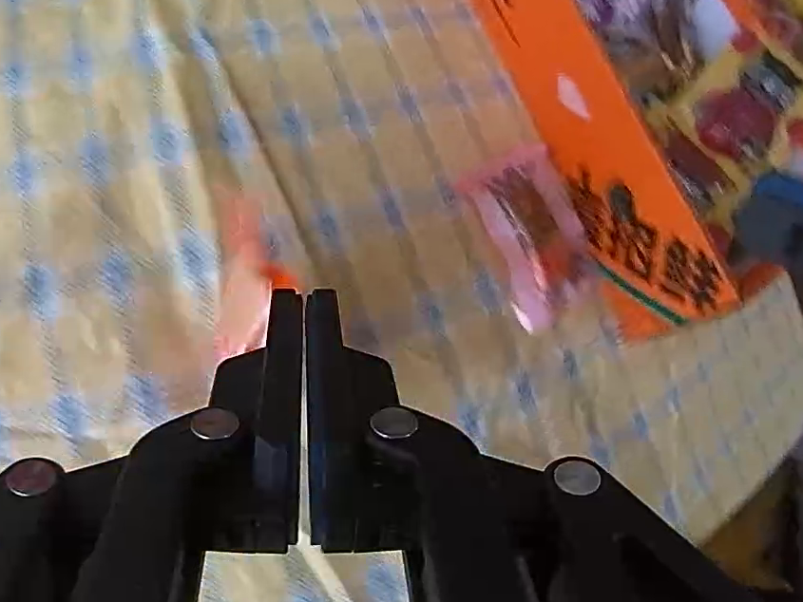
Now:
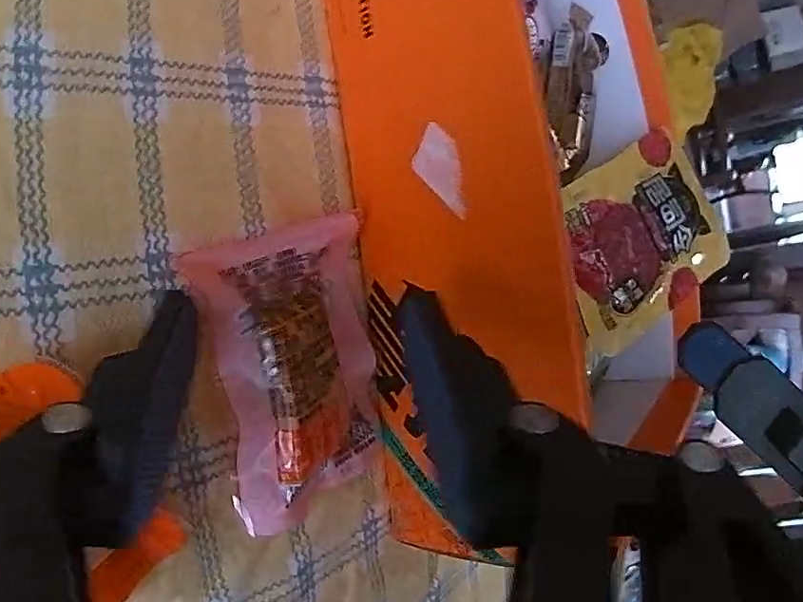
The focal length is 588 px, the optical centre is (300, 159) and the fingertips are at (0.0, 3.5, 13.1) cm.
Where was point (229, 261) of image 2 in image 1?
[481, 179]
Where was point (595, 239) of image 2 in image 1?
[717, 118]
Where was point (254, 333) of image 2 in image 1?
[504, 213]
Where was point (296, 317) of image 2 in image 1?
[524, 200]
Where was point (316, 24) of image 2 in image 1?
[488, 46]
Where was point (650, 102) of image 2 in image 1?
[736, 12]
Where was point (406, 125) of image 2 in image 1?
[550, 84]
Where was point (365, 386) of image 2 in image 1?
[578, 239]
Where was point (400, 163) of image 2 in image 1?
[557, 112]
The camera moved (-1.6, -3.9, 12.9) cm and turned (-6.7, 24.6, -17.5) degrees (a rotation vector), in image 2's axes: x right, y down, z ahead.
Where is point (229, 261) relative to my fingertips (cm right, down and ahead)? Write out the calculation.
Same point in image 1: (481, 179)
Lens distortion: small
With the camera's turn undone = (481, 179) rotated by (6.7, -24.6, 17.5) degrees = (223, 124)
Disparity in y = 124 - 261 = -137 px
Pixels from centre = 124 - 159 = -35 px
Depth = (focal length * move down - pixels from centre * move ahead) / disparity = (588 * (-3.9) - (-35) * 12.9) / (-137) = (-2293.2 - (-451.5)) / (-137) = -1841.7 / (-137) = 13.4 cm
Right of the camera = (x - centre x) * depth / focal length = (229 - 300) * 13.4 / 588 = -1.6 cm
Down from the camera = (y - centre y) * depth / focal length = (261 - 159) * 13.4 / 588 = 2.3 cm
Offset = (right, down, depth) - fingertips = (-1.6, 2.3, 13.4) - (0.0, 3.5, 13.1) = (-1.6, -1.2, 0.3) cm
Between the fingers? maybe
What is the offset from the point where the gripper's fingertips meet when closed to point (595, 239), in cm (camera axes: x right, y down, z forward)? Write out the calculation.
Same point in image 1: (717, 118)
Lens distortion: too large to triangulate
Depth by eye: about 22.4 cm
Right of the camera: about 12.4 cm
Down from the camera: about 3.4 cm
Offset = (right, down, depth) - fingertips = (12.4, 3.4, 22.4) - (0.0, 3.5, 13.1) = (12.4, -0.1, 9.3) cm
Between the fingers? no
